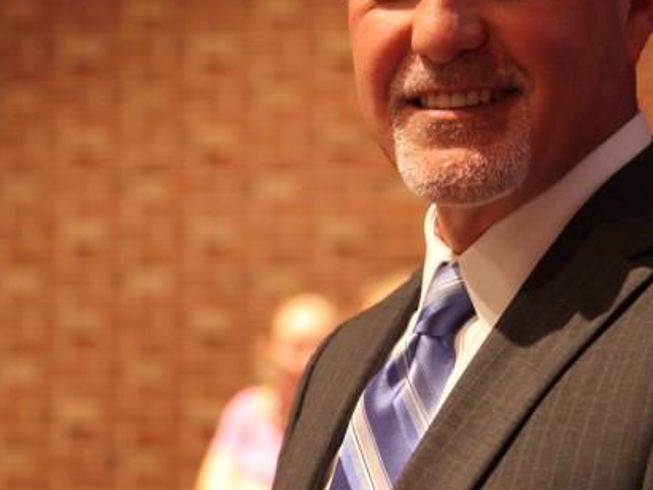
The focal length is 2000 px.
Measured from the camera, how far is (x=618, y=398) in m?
1.51

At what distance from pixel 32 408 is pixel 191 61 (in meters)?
1.53

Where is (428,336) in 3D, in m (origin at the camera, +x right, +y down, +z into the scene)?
(0.09, 0.08, 1.80)

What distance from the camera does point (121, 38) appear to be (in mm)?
8103

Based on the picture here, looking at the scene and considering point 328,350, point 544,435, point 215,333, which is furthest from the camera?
point 215,333

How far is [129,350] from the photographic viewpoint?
26.5 feet

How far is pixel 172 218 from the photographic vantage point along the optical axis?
806 cm

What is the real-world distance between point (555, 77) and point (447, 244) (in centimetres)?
21

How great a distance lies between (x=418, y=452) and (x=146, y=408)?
648 centimetres

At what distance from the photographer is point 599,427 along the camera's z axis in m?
1.51

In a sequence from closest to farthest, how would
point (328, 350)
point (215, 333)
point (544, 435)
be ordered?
1. point (544, 435)
2. point (328, 350)
3. point (215, 333)

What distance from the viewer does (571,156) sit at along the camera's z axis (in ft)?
5.70

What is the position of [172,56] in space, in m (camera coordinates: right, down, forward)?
(-0.62, -0.76, 8.07)

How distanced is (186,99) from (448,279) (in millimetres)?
6326

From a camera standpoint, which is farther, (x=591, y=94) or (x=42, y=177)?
(x=42, y=177)

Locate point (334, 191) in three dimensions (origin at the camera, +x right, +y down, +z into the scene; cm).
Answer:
(3, -21, 792)

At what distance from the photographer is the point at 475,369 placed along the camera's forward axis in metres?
1.65

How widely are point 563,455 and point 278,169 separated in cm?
648

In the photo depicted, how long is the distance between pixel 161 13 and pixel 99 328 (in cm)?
129

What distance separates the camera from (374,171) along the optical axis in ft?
25.9

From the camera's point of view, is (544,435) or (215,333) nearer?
(544,435)

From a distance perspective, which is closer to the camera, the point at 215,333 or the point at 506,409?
the point at 506,409

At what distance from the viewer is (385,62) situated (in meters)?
1.77
